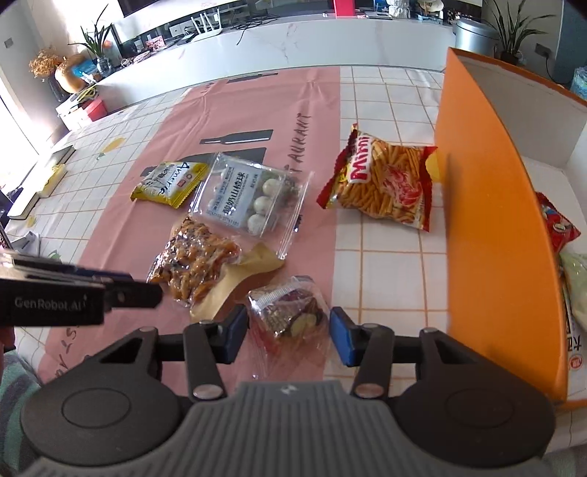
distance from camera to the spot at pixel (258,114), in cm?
Around 35.7 centimetres
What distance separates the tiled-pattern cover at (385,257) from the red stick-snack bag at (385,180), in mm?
Around 61 millimetres
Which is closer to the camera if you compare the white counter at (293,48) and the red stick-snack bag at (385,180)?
The red stick-snack bag
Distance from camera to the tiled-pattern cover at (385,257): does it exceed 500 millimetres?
No
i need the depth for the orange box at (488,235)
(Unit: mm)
Around 123 millimetres
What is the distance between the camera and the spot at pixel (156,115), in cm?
Around 43.5 centimetres
